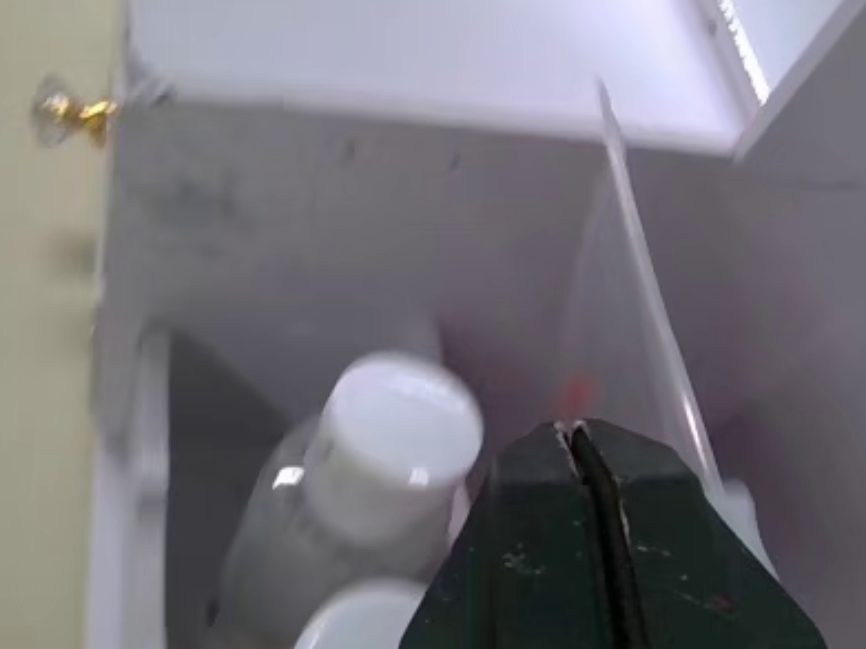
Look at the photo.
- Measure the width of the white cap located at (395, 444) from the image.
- 22 mm.
